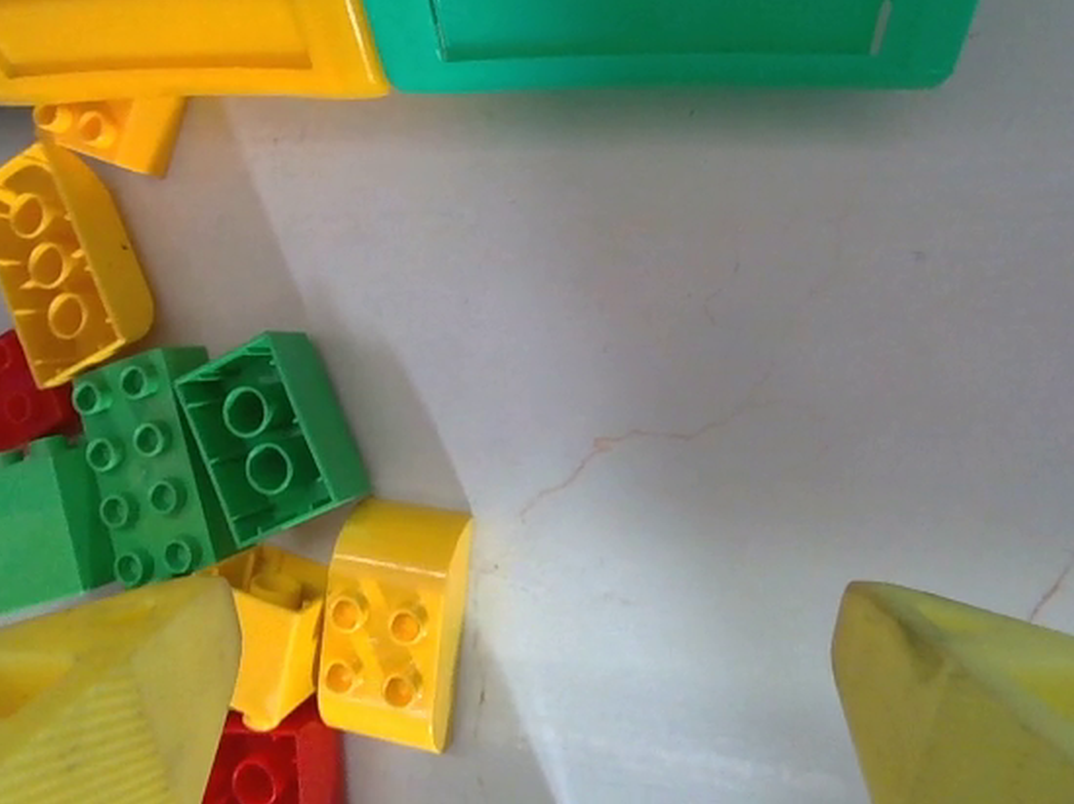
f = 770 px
In the photo, the red block seen at 12,412 appears, relative to the yellow lego seen at 403,557, more to the left.
Which way the red block seen at 12,412 moves to reach the green brick seen at 264,412, left or right in the image: right.
The answer for where the red block seen at 12,412 is vertically in the image relative to the yellow lego seen at 403,557 is up.
the on-screen vertical direction for getting the green brick seen at 264,412 to the yellow lego seen at 403,557 is down
